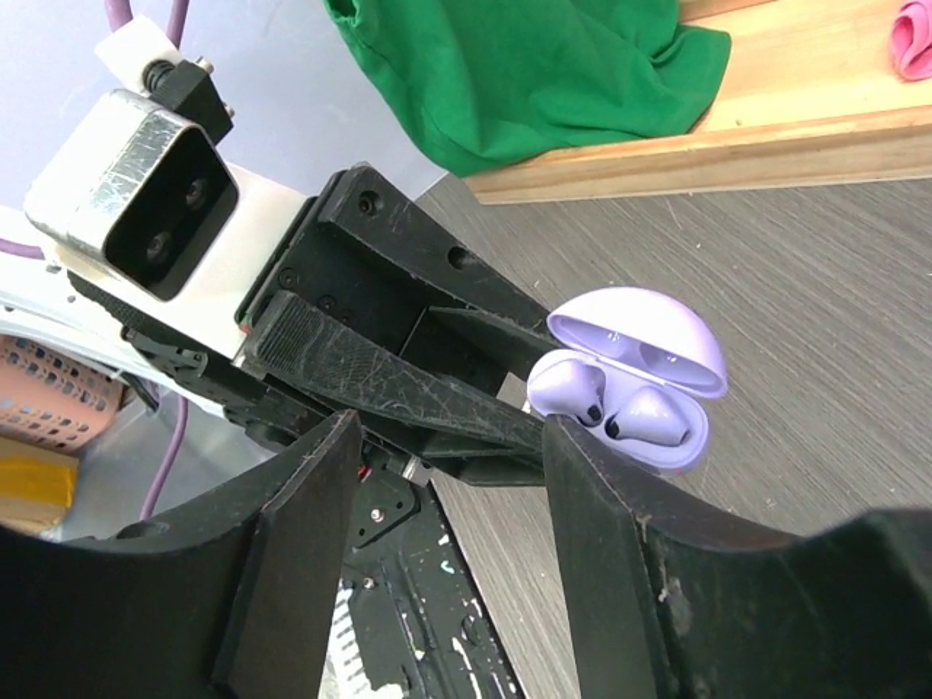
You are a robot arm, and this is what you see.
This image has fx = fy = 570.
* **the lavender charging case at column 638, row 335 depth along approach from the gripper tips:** 1 cm
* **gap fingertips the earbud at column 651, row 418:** 5 cm
